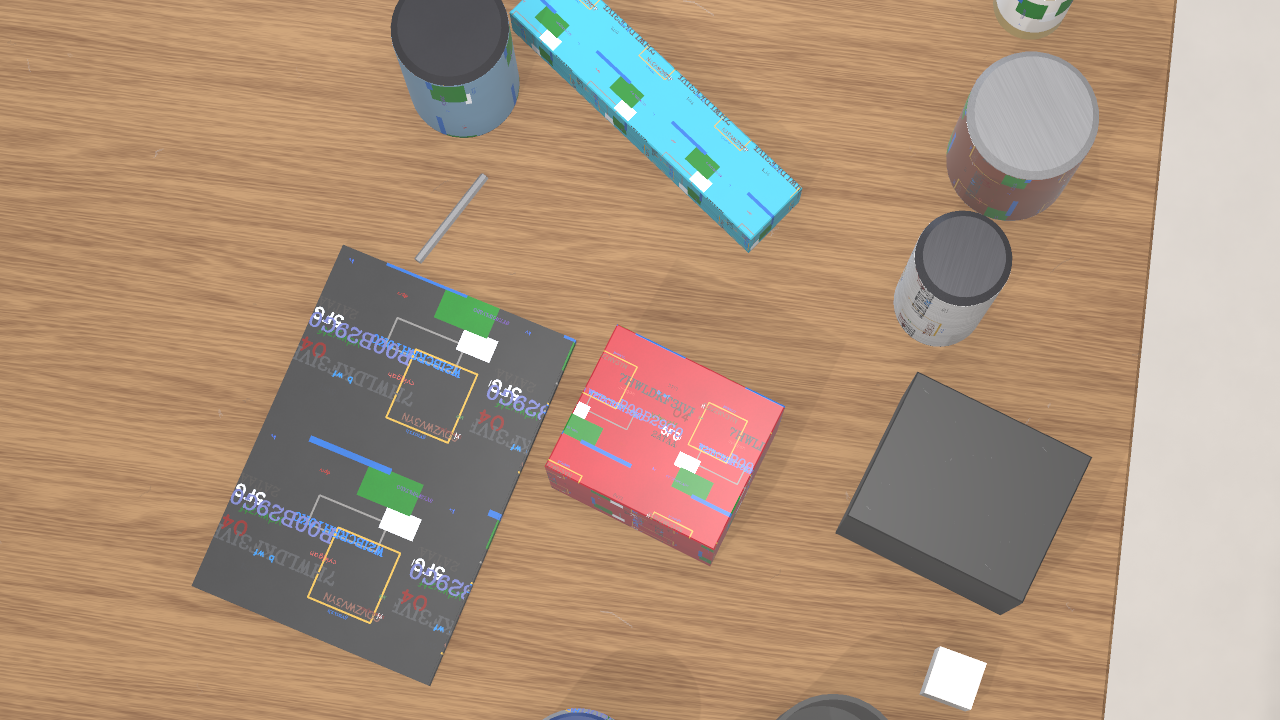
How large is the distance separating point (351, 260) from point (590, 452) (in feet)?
0.692

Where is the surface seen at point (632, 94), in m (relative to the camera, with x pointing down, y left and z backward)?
(-0.156, 0.004, -1.509)

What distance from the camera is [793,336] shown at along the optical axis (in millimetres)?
1521

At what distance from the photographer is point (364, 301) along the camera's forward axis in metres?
1.516

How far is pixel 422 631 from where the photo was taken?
148.3cm

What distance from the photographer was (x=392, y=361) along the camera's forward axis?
151.0 centimetres

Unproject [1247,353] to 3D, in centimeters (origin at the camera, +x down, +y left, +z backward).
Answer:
(-0.6, -58.4, -247.1)

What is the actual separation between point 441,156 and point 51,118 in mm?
236

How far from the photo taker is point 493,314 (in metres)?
1.514

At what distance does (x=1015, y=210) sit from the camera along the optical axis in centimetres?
150.1

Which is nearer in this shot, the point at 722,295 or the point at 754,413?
the point at 754,413

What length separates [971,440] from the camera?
4.646ft

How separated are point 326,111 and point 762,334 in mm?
295

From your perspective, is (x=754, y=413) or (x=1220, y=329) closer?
(x=754, y=413)

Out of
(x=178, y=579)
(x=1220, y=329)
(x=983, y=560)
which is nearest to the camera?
(x=983, y=560)

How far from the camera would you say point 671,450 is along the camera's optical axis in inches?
55.57

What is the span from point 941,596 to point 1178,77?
115.9cm

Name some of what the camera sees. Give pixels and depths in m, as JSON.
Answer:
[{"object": "box", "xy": [663, 444], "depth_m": 1.412}]
